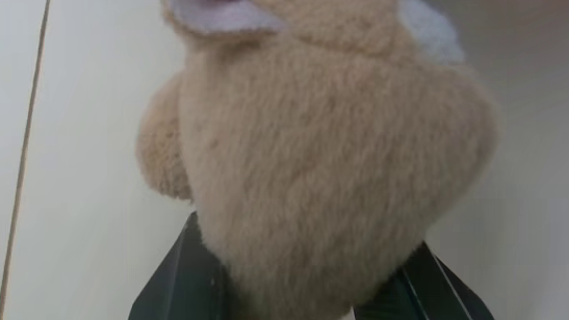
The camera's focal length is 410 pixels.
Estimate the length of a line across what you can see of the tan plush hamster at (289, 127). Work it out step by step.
Real size ≈ 6.0 cm
Opposite edges: (173, 198), (452, 29)
Apparent size = √((452 − 173)² + (198 − 29)²) = 326 px
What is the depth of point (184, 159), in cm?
7.3
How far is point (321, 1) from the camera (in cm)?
7.1
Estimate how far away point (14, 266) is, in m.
0.236
